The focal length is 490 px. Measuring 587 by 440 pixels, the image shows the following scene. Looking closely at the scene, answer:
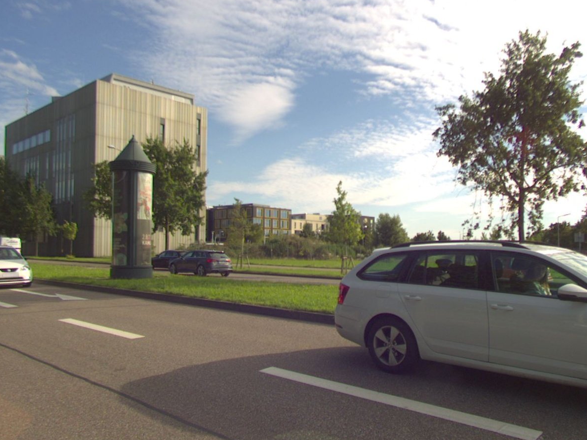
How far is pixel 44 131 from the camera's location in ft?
269

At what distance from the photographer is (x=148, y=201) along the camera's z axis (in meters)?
19.2

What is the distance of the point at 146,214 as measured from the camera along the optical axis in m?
19.0

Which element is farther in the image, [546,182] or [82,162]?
[82,162]

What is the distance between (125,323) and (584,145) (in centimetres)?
1811

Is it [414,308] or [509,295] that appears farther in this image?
[414,308]

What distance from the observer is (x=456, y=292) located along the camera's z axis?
4.99 metres

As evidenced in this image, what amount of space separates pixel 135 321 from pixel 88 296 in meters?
6.33

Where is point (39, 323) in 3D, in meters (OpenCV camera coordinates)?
(-4.89, 1.95, 9.73)

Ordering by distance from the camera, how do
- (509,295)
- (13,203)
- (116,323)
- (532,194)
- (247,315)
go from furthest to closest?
(13,203) → (532,194) → (247,315) → (116,323) → (509,295)

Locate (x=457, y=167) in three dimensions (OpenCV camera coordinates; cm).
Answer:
(842, -262, 2509)

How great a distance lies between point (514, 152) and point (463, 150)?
7.64ft

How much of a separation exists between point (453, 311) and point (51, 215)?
226 ft

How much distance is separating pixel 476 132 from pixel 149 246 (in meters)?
14.5

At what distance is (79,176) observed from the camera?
71558 millimetres

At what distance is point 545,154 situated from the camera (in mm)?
19217

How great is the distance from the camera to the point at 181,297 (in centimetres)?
1261

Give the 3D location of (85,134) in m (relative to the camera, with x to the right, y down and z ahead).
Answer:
(-29.04, -11.60, 71.02)

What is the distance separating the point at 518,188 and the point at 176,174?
28.2m

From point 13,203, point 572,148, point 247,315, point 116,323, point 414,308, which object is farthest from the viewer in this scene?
point 13,203

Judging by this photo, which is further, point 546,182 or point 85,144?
point 85,144

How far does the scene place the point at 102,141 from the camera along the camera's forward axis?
69.1 metres

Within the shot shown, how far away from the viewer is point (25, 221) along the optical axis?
208 ft
